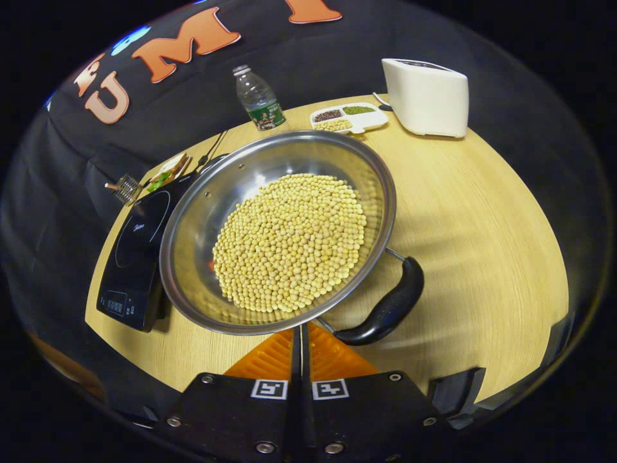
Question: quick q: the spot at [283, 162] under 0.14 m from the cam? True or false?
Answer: False

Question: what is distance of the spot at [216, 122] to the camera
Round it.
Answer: 60 cm

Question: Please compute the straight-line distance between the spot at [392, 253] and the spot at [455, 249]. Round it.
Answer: 7 cm

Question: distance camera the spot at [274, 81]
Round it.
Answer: 49 cm

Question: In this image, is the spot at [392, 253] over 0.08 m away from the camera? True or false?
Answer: True

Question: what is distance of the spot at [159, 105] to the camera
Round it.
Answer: 47 cm

